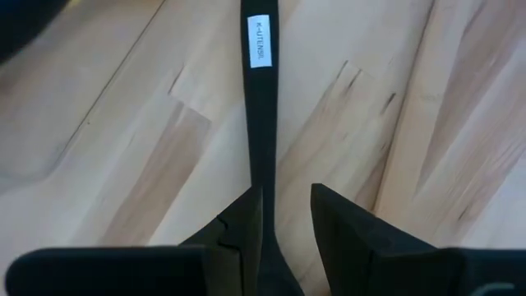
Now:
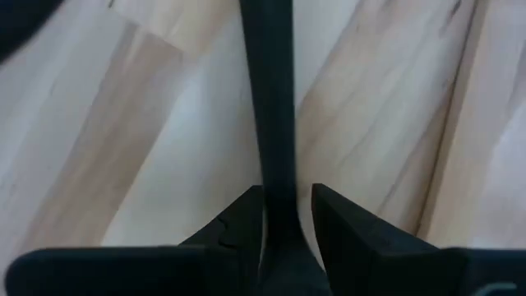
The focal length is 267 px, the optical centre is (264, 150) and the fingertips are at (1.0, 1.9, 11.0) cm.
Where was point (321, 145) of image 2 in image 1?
[295, 184]
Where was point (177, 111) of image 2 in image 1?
[204, 157]
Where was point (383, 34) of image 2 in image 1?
[341, 114]
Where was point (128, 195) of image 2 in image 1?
[168, 212]
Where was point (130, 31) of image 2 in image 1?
[179, 107]
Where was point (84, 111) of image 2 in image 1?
[148, 155]
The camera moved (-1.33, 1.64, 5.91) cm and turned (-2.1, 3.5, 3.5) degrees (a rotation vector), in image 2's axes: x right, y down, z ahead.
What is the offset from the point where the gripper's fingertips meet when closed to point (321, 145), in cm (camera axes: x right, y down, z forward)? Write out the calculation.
Match in image 1: (295, 184)
Lens distortion: small
Without the rotation = (295, 184) rotated by (2.1, -3.5, -3.5) degrees = (280, 173)
Shift in x = 280 - 321 = -41 px
Pixels from centre = 280 - 264 = 16 px
Depth = (focal length * move right - pixels from centre * move ahead) / shift = (267 * (-1.33) - 16 * 5.91) / (-41) = (-355.11 - 94.56) / (-41) = -449.67 / (-41) = 11.0 cm
Right of the camera = (x - centre x) * depth / focal length = (321 - 264) * 11.0 / 267 = 2.3 cm
Down from the camera = (y - centre y) * depth / focal length = (145 - 150) * 11.0 / 267 = -0.2 cm
From the fingertips = (right, down, depth) - fingertips = (2.3, -0.2, 11.0) - (1.0, 1.9, 11.0) = (1.3, -2.1, 0.0) cm
Between the fingers? no
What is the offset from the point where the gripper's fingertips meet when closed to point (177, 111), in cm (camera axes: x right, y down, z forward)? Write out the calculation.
Match in image 1: (204, 157)
Lens distortion: small
Without the rotation = (204, 157) rotated by (2.1, -3.5, -3.5) degrees = (187, 151)
Shift in y = 151 - 111 = 40 px
Pixels from centre = 151 - 150 = 1 px
Depth = (focal length * move down - pixels from centre * move ahead) / shift = (267 * 1.64 - 1 * 5.91) / 40 = (437.88 - 5.91) / 40 = 431.97 / 40 = 10.8 cm
Right of the camera = (x - centre x) * depth / focal length = (177 - 264) * 10.8 / 267 = -3.5 cm
Down from the camera = (y - centre y) * depth / focal length = (111 - 150) * 10.8 / 267 = -1.6 cm
From the fingertips = (right, down, depth) - fingertips = (-3.5, -1.6, 10.8) - (1.0, 1.9, 11.0) = (-4.5, -3.5, -0.2) cm
Between the fingers? no
